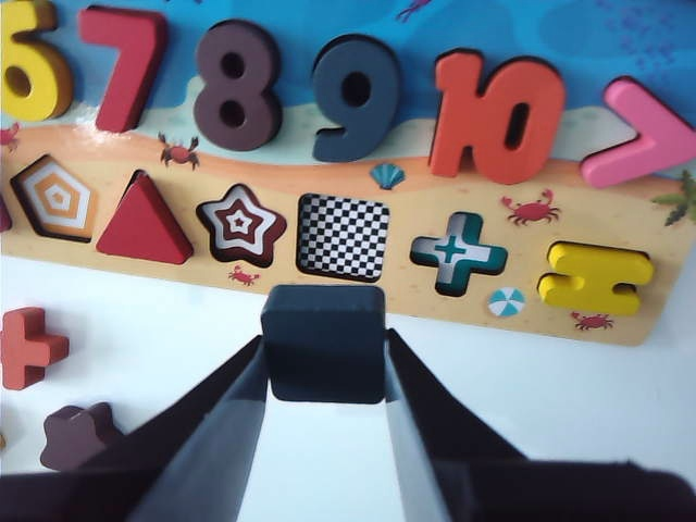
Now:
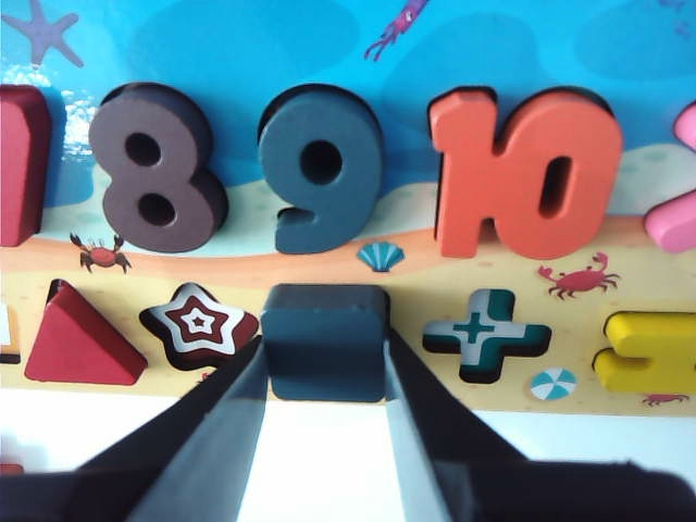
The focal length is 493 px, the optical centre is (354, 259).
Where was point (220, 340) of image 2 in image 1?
[252, 241]
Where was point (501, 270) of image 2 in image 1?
[474, 197]
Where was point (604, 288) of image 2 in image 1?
[549, 220]
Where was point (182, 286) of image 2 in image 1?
[233, 187]
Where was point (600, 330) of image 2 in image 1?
[544, 256]
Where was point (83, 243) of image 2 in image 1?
[167, 141]
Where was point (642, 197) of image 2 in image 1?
[579, 147]
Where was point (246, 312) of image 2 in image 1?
[278, 216]
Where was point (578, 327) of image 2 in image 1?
[528, 252]
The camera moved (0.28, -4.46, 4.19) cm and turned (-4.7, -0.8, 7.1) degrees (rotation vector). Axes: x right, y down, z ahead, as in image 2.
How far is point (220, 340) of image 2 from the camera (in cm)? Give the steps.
Same point in image 1: (252, 241)
Lens distortion: small
Without the rotation = (252, 241) rotated by (4.7, 0.8, -7.1) degrees = (255, 213)
Parallax in y = 213 − 340 = -127 px
Pixels from centre = 213 − 259 = -46 px
Depth = (focal length × move down − pixels from centre × move ahead) ÷ parallax = (493 × (-4.46) − (-46) × 4.19) ÷ (-127) = (-2198.78 − (-192.74)) ÷ (-127) = -2006.04 ÷ (-127) = 15.8 cm
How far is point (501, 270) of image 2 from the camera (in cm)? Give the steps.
Same point in image 1: (474, 197)
Lens distortion: small
Without the rotation = (474, 197) rotated by (4.7, 0.8, -7.1) degrees = (472, 140)
Parallax in y = 140 − 270 = -130 px
Pixels from centre = 140 − 259 = -119 px
Depth = (focal length × move down − pixels from centre × move ahead) ÷ parallax = (493 × (-4.46) − (-119) × 4.19) ÷ (-130) = (-2198.78 − (-498.61)) ÷ (-130) = -1700.17 ÷ (-130) = 13.1 cm
